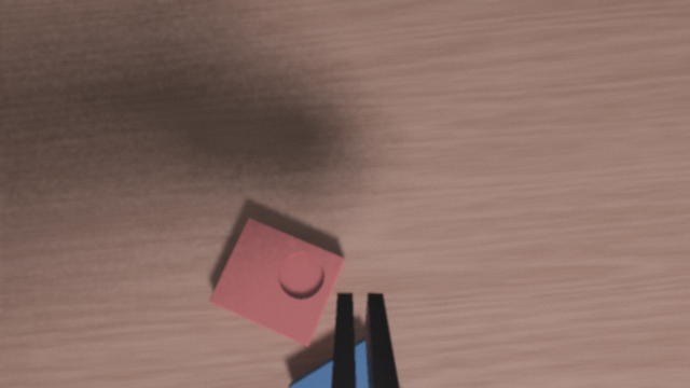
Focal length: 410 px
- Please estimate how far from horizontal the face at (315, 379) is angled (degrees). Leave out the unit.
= 1
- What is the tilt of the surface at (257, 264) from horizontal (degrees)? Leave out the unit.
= 0
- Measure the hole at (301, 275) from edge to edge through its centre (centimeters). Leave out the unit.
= 3
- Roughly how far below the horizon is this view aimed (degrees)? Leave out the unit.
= 77
